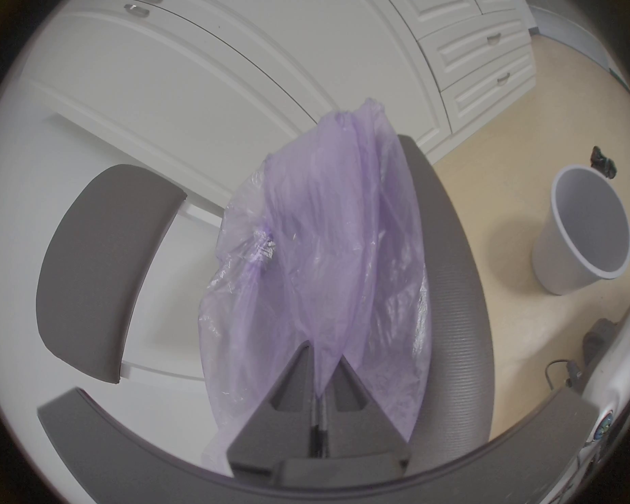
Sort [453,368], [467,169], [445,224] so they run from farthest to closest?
1. [467,169]
2. [445,224]
3. [453,368]

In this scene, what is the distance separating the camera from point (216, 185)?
49.0 centimetres

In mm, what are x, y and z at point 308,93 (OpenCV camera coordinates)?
(-18, -406, 357)

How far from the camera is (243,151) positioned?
43.7 centimetres

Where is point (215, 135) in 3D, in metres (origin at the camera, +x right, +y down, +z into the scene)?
(-0.267, -0.312, 0.383)

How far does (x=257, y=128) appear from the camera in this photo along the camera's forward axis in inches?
15.80

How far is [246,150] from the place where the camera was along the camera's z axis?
1.434ft

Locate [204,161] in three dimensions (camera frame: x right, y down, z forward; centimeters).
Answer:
(-31.9, -26.0, 42.6)

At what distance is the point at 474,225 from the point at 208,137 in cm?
81.2

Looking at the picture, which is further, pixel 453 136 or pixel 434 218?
pixel 453 136

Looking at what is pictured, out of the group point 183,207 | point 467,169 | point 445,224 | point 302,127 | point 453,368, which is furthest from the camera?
point 467,169

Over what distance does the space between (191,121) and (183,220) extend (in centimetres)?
26.8

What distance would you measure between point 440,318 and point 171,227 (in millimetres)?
486

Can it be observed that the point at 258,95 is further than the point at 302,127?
No

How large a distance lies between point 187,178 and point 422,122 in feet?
2.553

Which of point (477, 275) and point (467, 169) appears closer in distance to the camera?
point (477, 275)

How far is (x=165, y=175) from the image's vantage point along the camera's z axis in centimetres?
41.3

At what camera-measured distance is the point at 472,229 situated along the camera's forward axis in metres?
0.423

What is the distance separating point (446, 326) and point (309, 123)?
0.528 metres

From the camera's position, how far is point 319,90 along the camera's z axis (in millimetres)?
355

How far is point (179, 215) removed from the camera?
0.324 metres

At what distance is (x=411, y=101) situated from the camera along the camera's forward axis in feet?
1.295

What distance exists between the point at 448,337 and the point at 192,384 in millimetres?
373
